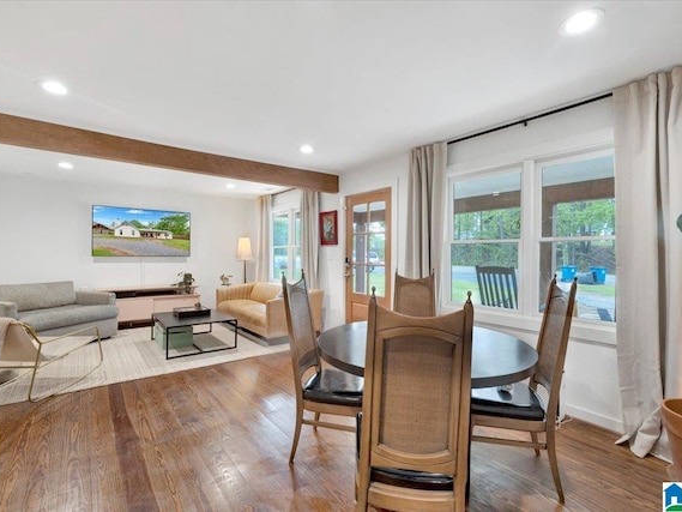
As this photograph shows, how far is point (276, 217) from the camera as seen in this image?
21.5 feet

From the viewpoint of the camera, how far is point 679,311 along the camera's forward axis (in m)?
1.93

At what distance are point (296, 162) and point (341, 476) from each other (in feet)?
11.4

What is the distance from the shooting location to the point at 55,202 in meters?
5.44

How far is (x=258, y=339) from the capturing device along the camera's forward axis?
4782 millimetres

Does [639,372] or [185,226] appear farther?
[185,226]

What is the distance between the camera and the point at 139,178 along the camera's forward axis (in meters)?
5.30

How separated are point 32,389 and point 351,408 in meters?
3.02

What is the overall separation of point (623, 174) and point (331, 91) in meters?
2.04

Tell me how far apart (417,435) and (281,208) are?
5.49m

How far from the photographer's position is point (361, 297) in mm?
4465

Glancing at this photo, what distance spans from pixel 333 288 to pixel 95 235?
13.0 feet

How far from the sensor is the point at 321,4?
1564 millimetres

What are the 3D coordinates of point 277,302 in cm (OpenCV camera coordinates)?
(-79, 59, 436)

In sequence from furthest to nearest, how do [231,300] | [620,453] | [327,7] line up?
[231,300]
[620,453]
[327,7]

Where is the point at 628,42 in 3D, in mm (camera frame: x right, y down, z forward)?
(1536, -1138, 1768)

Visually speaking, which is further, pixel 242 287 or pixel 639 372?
pixel 242 287

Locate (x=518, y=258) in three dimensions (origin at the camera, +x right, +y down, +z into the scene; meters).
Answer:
(1.52, 0.02, 2.88)

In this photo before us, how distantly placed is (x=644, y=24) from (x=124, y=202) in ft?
21.9

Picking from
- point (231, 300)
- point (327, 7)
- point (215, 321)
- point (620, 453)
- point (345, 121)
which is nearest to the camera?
point (327, 7)

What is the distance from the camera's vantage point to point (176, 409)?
2.70 meters

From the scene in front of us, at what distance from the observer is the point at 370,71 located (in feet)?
7.01

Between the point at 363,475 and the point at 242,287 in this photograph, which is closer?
the point at 363,475
